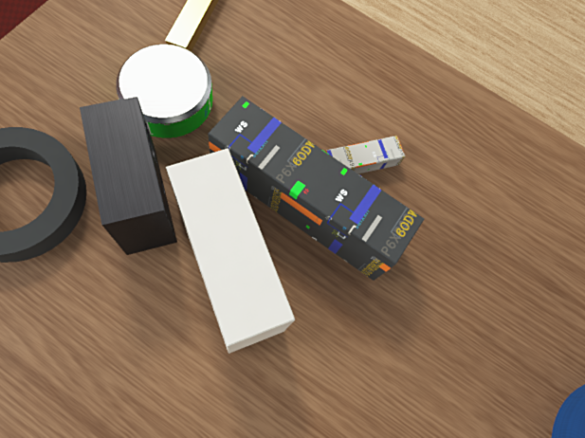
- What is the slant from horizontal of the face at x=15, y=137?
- 0 degrees.
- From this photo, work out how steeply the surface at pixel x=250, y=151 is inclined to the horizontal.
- 0 degrees.
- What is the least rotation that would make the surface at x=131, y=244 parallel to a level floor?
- 90 degrees.
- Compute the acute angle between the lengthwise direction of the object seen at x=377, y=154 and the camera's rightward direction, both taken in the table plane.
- 16 degrees.
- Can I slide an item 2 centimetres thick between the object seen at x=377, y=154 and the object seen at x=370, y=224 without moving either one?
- No.
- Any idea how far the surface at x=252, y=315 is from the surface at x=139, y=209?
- 11 centimetres.
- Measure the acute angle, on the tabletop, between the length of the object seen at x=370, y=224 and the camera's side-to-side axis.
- 35 degrees.
